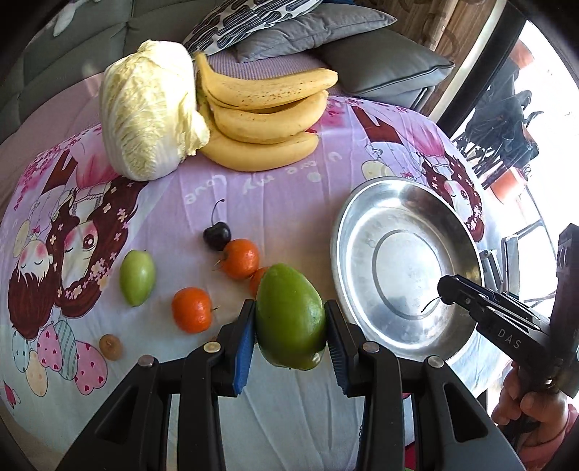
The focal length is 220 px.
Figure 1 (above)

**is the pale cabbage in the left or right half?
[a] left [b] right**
a

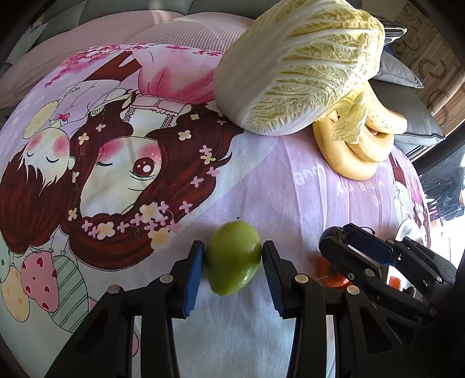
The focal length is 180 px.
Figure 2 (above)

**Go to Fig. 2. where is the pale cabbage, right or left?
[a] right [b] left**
a

